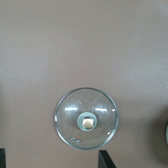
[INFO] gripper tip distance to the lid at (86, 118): 0.391 m.
